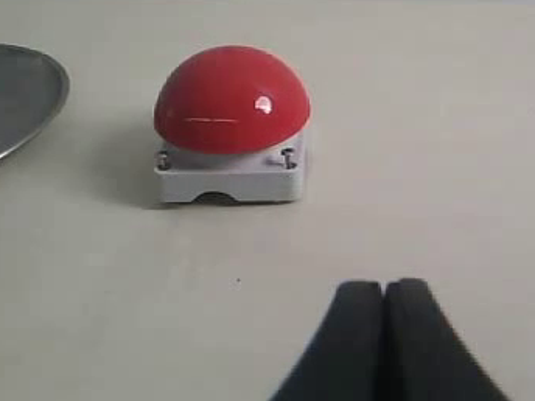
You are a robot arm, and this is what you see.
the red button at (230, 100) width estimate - 3.2 in
